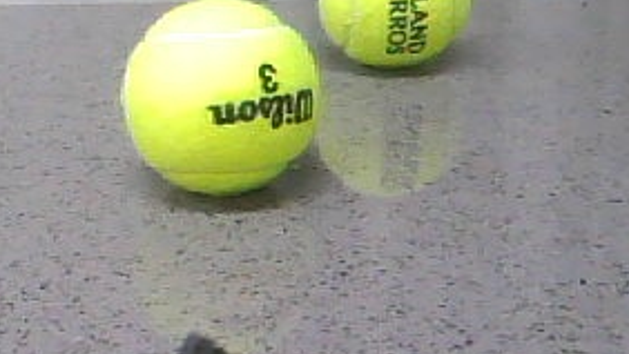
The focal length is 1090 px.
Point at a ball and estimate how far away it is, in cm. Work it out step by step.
Position in the image: (221, 79)
Opposite edges: (121, 96), (317, 96)
Apparent size = 317 - 121 = 196 px
Actual size ≈ 6.5 cm
Distance from the camera = focal length × actual size / apparent size = 1090 × 6.5 / 196 = 36.1 cm
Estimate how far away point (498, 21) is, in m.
0.58
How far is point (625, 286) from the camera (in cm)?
31.4
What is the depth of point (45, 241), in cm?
35.9
